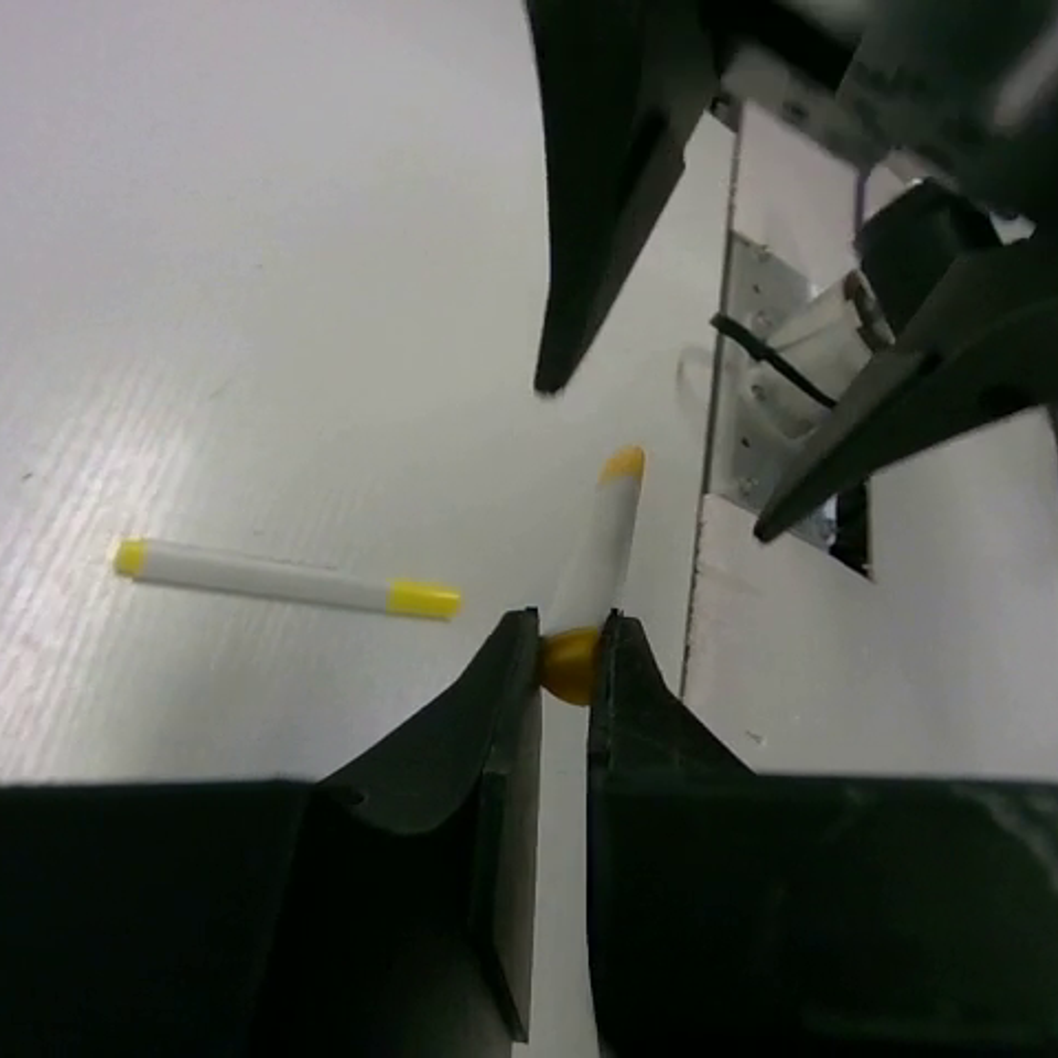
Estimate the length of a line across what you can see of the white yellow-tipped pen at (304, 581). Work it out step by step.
True size ≈ 12.3 cm
Endpoints: (116, 557), (459, 602)
Apparent size = √((459 - 116)² + (602 - 557)²) = 346 px
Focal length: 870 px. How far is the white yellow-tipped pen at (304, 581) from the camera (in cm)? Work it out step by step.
Distance = focal length · true size / apparent size = 870 · 12.3 / 346 = 30.9 cm
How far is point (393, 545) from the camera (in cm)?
34.6
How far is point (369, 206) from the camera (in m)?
0.402
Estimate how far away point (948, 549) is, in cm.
57.2
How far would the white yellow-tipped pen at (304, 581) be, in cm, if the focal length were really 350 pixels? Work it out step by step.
Distance = focal length · true size / apparent size = 350 · 12.3 / 346 = 12.4 cm
